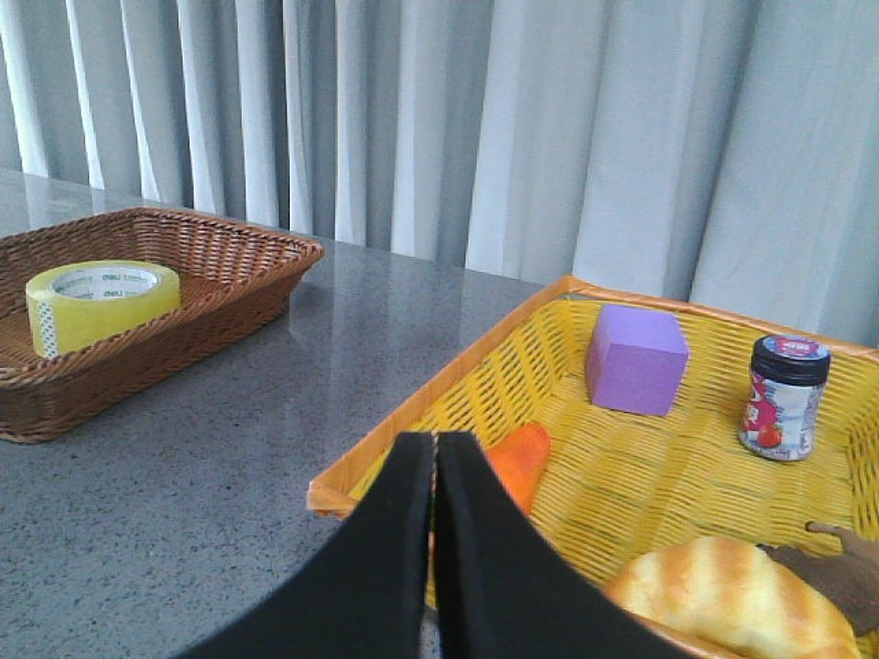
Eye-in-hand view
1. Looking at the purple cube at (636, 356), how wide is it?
0.074 metres.
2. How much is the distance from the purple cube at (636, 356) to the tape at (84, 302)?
0.419 metres.
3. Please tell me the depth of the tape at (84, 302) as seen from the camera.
0.524 metres.
